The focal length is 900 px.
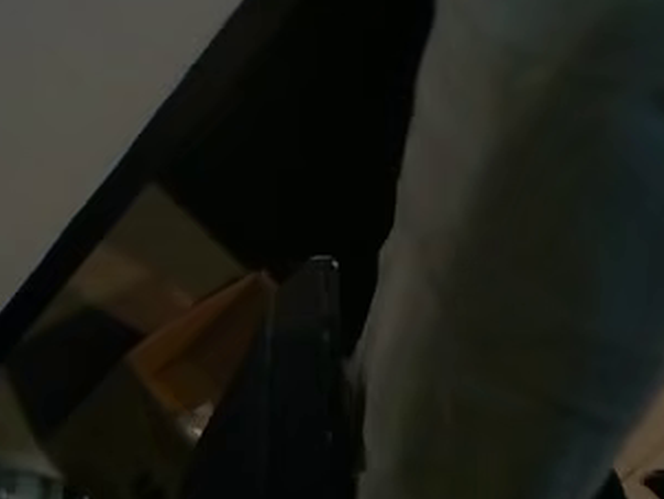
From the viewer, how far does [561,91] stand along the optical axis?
0.181 feet

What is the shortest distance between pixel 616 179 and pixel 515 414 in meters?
0.019

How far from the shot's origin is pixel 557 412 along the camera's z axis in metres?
0.065

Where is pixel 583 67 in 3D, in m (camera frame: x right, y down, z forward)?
(0.015, -0.011, 0.054)

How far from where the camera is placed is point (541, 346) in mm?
64

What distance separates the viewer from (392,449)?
6.5 cm

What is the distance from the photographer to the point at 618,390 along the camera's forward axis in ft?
0.213

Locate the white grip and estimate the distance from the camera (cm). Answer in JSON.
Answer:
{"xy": [601, 163], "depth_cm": 5.6}

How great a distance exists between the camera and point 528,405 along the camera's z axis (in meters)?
0.066

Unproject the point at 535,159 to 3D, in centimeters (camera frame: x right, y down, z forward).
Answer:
(1.3, -0.6, 5.8)

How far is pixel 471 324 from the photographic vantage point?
66 millimetres

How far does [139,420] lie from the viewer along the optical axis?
84.1 centimetres
